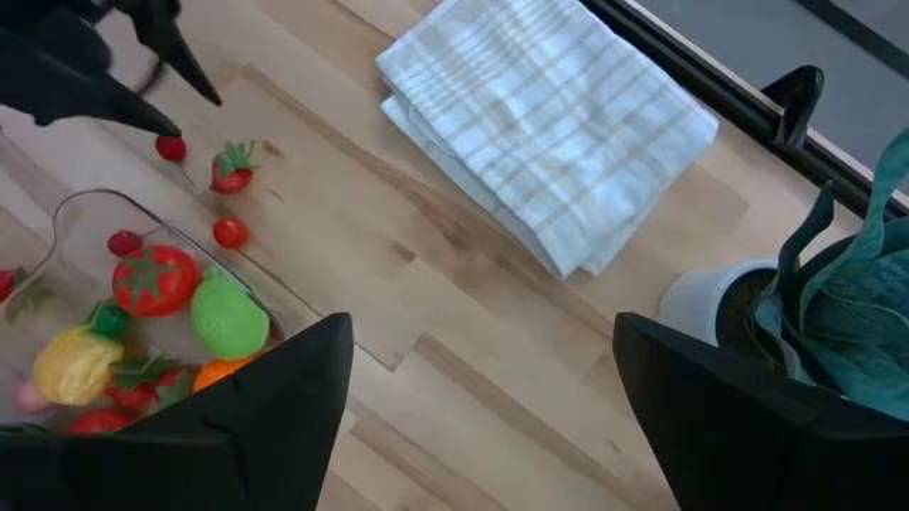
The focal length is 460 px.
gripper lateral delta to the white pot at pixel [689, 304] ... right by 16.9 centimeters
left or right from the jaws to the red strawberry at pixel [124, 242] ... left
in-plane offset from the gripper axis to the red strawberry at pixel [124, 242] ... left by 27.0 centimeters and down by 6.3 centimeters
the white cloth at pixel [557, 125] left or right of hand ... right
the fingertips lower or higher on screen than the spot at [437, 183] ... lower
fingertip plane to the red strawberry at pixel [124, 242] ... 24.6 centimeters
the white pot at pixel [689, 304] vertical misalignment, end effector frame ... down by 10.3 centimeters
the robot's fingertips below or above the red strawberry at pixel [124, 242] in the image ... below
